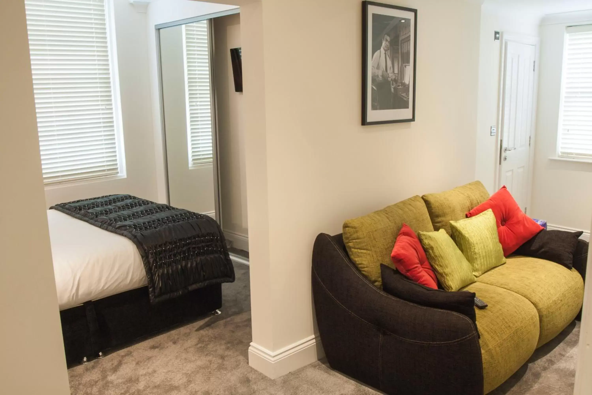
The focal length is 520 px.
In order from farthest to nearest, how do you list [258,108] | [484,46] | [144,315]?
[484,46] > [144,315] > [258,108]

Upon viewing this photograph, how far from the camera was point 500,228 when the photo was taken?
355 centimetres

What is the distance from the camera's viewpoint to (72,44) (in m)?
4.75

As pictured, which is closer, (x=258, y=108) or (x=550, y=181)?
(x=258, y=108)

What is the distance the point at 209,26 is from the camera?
4703 millimetres

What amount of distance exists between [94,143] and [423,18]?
320 cm

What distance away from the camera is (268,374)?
2.91 m

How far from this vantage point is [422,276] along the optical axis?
2766 mm

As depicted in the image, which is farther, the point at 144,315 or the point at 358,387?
the point at 144,315

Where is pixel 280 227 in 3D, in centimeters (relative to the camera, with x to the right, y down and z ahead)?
(-8, 16, 284)

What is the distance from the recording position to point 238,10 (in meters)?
4.18

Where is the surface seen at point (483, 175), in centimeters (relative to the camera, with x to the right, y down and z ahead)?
(174, -21, 486)

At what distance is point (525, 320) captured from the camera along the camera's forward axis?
2734 millimetres

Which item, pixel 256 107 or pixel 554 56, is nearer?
pixel 256 107

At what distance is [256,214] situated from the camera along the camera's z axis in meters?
2.85

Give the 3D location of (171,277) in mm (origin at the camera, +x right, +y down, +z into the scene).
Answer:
(-792, 510, 3344)

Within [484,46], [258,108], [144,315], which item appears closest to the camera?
[258,108]

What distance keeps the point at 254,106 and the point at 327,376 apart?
1.52 meters

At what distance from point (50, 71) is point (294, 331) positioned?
331 centimetres

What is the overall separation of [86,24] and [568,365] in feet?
15.4

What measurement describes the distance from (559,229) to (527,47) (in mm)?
1876

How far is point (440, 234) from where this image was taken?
3012 mm

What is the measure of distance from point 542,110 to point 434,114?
7.30 feet
